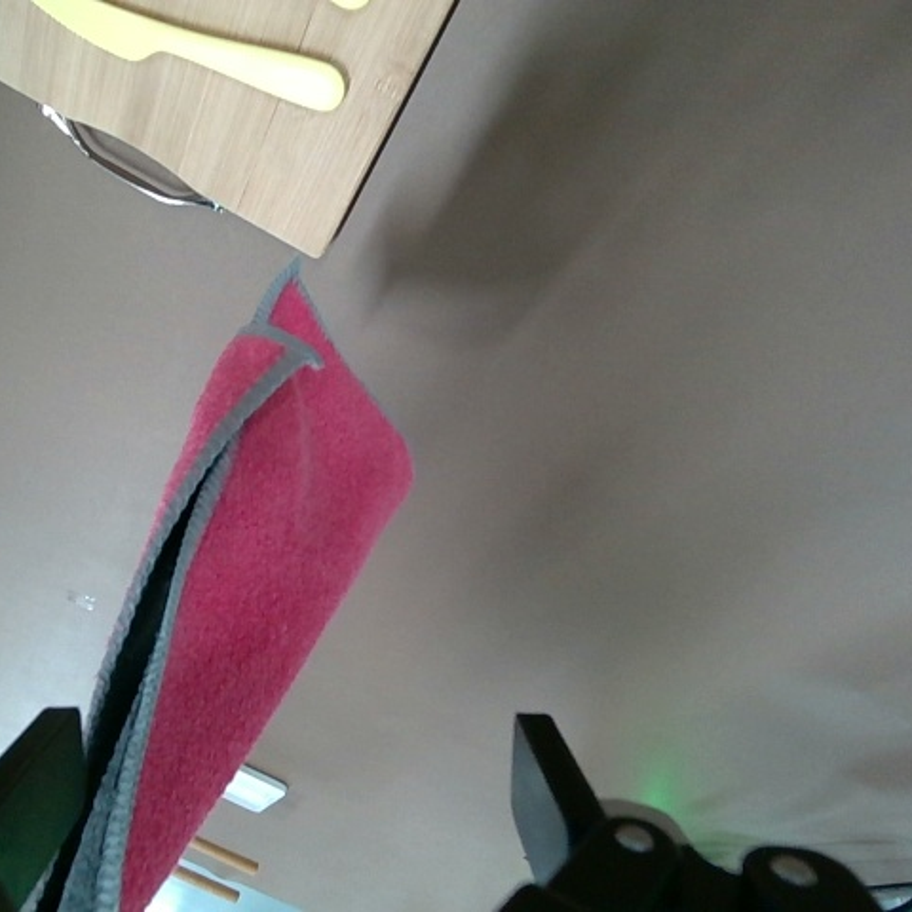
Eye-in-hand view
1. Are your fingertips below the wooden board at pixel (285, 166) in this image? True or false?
true
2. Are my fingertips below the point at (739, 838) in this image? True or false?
false
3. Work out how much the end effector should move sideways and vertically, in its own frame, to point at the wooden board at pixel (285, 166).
2.2 centimeters to the left; 18.7 centimeters up
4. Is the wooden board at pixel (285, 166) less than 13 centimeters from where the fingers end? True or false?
false
